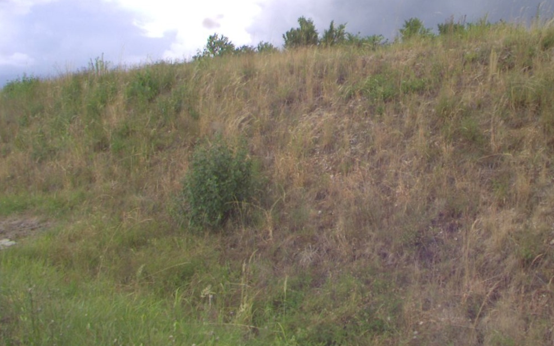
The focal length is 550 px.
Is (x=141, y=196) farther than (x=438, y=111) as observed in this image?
Yes

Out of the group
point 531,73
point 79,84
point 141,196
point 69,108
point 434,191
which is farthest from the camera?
point 79,84

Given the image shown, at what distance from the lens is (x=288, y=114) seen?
9736 mm

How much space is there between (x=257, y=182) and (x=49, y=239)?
110 inches

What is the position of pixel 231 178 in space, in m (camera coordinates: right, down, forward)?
(-0.60, 0.06, 7.76)

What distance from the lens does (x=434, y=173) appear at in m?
6.63

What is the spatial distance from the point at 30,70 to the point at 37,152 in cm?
791

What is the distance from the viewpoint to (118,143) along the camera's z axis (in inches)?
444

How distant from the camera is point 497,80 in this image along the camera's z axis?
25.7 feet

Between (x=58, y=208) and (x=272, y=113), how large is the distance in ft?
12.6

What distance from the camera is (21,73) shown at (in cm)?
1959

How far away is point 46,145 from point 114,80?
271 centimetres

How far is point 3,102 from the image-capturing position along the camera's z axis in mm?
19610

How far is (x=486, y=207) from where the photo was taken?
19.8 ft

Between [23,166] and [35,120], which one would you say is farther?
[35,120]

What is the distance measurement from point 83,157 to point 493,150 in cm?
818

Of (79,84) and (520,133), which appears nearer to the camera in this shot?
(520,133)

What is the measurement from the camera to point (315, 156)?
837cm

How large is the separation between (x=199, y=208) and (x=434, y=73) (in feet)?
13.9

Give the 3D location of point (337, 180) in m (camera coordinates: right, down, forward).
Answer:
(0.83, 0.09, 7.43)

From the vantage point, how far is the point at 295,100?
1002cm

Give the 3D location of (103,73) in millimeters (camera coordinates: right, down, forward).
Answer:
(-4705, -2647, 15775)

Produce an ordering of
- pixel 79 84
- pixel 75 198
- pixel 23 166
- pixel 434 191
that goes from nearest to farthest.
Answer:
pixel 434 191 → pixel 75 198 → pixel 23 166 → pixel 79 84
